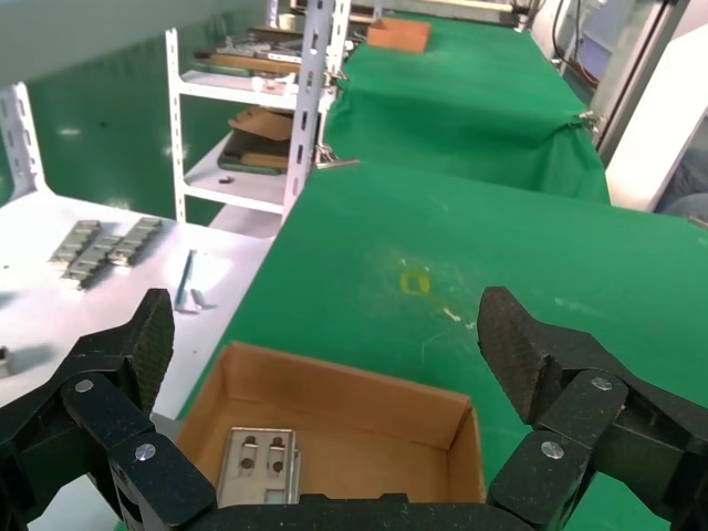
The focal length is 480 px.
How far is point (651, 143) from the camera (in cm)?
158.3
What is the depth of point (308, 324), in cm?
45.4
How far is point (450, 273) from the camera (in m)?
0.54
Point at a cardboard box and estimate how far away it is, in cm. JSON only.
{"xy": [385, 428], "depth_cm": 36.2}
